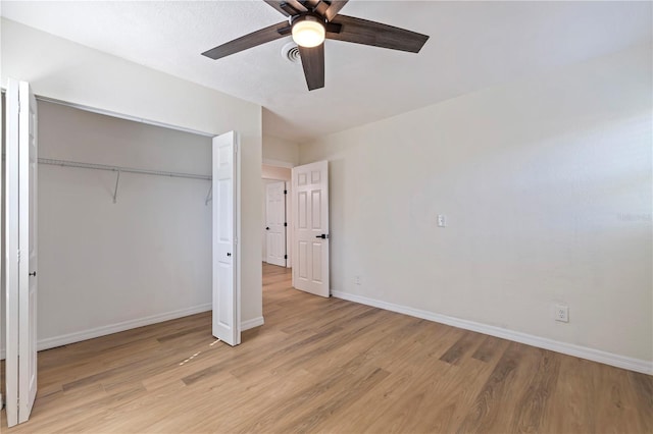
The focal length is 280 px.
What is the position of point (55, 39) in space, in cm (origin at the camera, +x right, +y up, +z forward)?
(-202, 133, 208)

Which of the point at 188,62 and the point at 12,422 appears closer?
the point at 12,422

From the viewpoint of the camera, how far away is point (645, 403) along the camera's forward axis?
6.20ft

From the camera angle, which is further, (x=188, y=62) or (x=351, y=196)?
(x=351, y=196)

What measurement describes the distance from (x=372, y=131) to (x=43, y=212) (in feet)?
12.6

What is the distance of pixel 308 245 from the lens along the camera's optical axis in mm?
4734

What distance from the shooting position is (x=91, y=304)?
2965 mm

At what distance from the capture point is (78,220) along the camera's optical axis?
2.92m

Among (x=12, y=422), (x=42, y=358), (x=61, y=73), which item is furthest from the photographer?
(x=42, y=358)

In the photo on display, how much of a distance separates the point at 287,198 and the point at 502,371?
19.3ft

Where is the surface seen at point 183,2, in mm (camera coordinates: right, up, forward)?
(-888, 1330, 1728)

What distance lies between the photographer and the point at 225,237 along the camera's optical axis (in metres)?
2.87

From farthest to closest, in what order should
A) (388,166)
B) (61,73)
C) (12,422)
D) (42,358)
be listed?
(388,166) > (42,358) > (61,73) > (12,422)

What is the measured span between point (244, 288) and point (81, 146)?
90.0 inches

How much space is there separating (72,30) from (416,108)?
3.31 meters

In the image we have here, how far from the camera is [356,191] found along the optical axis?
13.9ft

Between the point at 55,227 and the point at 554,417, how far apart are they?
444cm

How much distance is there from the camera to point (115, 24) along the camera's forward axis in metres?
1.95

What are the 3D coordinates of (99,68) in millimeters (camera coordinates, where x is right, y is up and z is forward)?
(-1843, 1205, 2266)

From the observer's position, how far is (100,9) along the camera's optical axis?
180 cm

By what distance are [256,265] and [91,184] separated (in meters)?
1.96

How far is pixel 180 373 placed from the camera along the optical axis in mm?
2283

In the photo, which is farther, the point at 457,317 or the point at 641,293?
the point at 457,317
